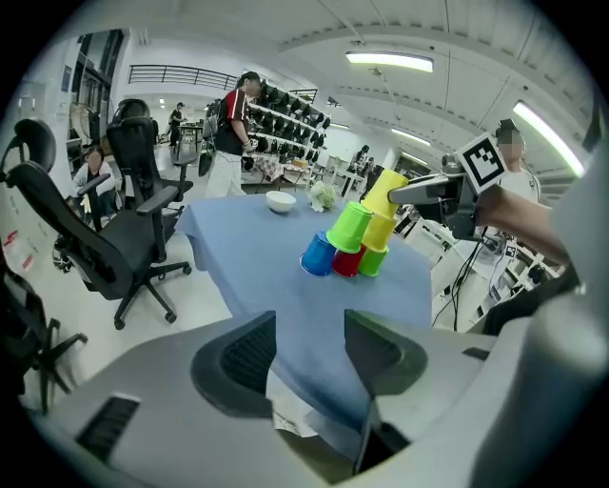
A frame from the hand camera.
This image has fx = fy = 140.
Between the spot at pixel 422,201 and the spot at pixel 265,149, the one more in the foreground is the spot at pixel 422,201.
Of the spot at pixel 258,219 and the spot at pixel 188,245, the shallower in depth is the spot at pixel 258,219.
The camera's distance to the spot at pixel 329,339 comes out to 19.1 cm.
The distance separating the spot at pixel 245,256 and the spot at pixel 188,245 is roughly 125.1 cm.
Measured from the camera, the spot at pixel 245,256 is 27.5 cm away.
